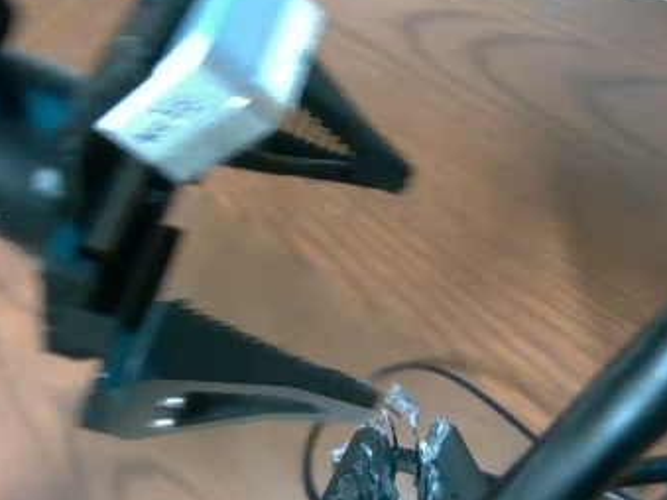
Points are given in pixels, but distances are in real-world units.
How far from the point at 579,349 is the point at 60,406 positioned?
444mm

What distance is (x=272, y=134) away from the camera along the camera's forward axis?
260 millimetres

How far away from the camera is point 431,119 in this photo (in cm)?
55.0

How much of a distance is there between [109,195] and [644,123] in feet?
1.36

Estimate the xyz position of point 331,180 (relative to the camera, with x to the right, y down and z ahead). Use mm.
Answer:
(0, -28, 263)

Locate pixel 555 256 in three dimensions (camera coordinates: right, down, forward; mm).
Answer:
(159, 5, 443)

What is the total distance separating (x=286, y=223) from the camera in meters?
0.57

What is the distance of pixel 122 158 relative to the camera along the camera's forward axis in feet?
0.60

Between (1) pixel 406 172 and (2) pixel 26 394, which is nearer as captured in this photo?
(1) pixel 406 172

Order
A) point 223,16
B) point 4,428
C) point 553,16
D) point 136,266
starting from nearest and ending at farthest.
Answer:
point 223,16 → point 136,266 → point 553,16 → point 4,428

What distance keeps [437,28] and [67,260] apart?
506 mm

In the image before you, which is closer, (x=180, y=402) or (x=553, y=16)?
(x=180, y=402)

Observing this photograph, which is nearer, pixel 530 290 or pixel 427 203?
pixel 530 290

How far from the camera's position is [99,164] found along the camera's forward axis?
178 mm

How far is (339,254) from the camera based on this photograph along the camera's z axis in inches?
20.76

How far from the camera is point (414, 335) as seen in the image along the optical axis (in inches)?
18.28

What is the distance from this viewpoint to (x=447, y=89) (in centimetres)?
55.8

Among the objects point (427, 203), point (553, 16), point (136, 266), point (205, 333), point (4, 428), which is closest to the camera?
point (205, 333)

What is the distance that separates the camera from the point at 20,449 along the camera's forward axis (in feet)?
1.91

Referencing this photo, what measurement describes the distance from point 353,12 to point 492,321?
378 mm

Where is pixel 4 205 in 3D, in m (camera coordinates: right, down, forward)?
(-0.092, -0.012, 0.189)

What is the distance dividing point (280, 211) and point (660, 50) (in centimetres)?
34.2

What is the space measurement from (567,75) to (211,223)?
1.119 ft
